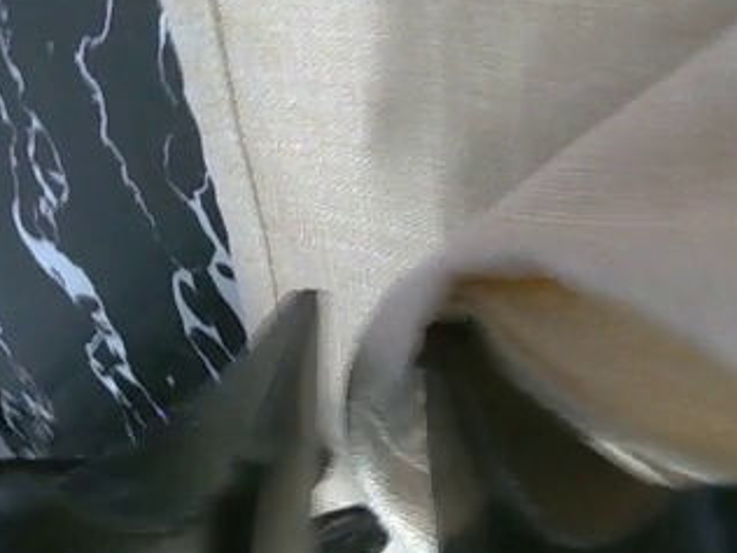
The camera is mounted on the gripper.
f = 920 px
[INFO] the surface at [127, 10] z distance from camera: 18.6 cm
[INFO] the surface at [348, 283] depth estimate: 20.2 cm
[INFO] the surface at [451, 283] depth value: 15.5 cm
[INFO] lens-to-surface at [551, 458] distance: 9.1 cm
